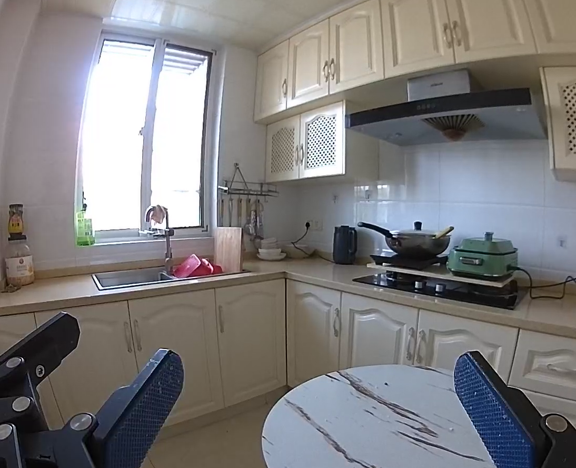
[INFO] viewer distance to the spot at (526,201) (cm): 132
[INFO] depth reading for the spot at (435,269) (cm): 132
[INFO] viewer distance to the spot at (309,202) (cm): 257
